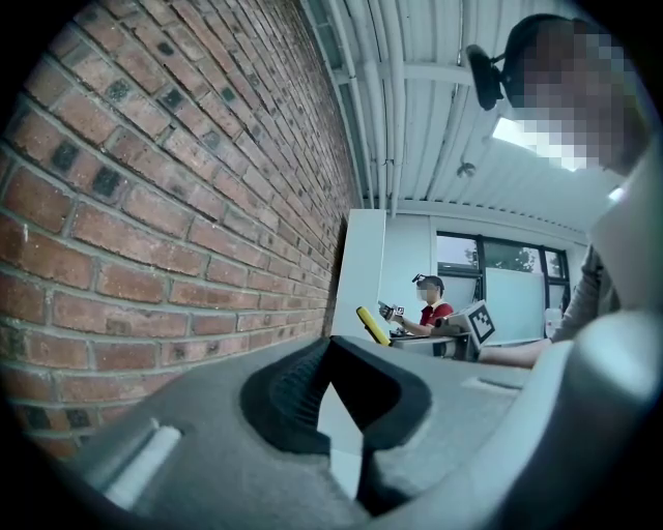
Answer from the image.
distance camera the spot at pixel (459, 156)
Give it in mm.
1256 millimeters
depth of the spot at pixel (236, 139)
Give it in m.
0.266 meters
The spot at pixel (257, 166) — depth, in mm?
345 millimeters
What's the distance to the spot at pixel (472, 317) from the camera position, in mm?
187 millimeters
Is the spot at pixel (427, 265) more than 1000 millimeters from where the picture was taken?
Yes
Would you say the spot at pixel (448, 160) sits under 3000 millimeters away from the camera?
Yes
